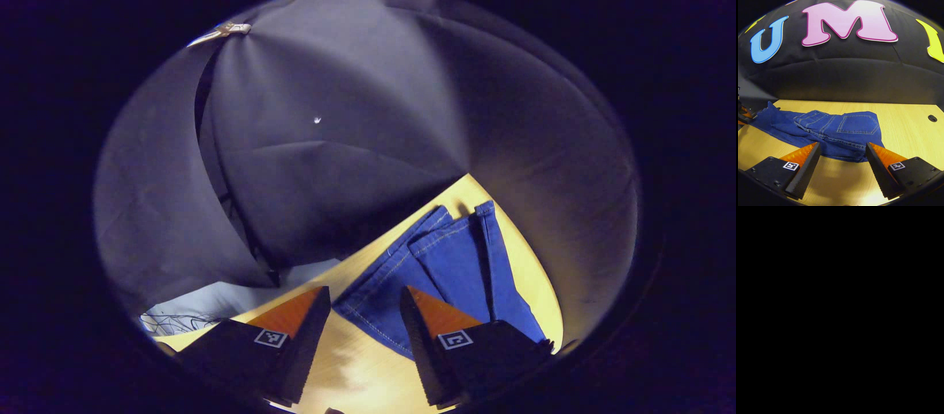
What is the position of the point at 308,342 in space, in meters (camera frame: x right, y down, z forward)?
(-0.036, 0.091, 0.080)

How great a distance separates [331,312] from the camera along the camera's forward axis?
6.08 inches

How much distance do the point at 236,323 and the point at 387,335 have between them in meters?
0.138

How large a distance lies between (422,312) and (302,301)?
0.279ft

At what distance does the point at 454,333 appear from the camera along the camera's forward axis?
2.54 inches

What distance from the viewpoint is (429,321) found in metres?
0.084

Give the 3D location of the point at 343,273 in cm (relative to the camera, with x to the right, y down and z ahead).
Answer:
(-2.4, 7.0, 16.8)

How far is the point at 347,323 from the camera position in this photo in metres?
0.152

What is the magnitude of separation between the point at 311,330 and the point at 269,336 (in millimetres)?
36

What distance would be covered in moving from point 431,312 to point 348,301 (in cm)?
8.0

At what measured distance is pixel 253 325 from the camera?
0.068 m

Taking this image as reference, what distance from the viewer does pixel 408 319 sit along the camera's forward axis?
11.0 cm

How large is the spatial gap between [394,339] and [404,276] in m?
0.079

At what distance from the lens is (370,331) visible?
14.1 cm

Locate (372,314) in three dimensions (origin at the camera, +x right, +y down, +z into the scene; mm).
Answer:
(4, 110, 147)

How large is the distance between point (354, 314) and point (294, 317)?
0.233ft

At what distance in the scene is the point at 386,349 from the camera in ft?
0.488

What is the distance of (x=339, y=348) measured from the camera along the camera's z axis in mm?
144
